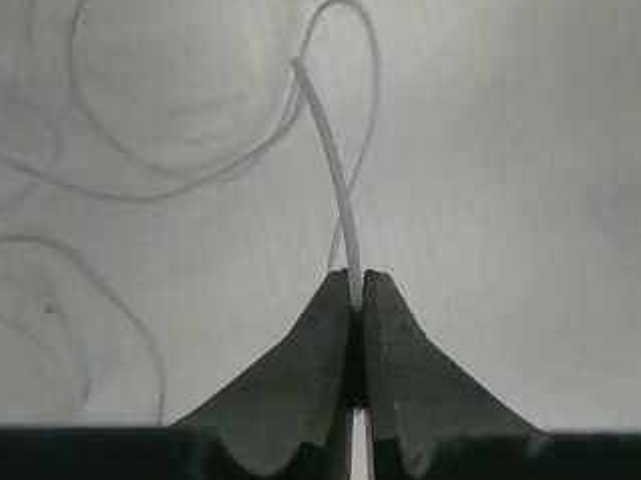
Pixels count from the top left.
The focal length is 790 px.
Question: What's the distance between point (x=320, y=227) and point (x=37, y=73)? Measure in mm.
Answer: 99 mm

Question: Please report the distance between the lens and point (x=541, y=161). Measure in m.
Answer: 0.271 m

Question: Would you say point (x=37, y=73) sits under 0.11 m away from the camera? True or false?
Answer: false

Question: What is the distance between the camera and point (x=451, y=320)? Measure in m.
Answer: 0.282 m

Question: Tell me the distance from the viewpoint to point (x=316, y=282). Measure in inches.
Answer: 10.6 in

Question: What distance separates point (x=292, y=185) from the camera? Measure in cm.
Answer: 25.7 cm

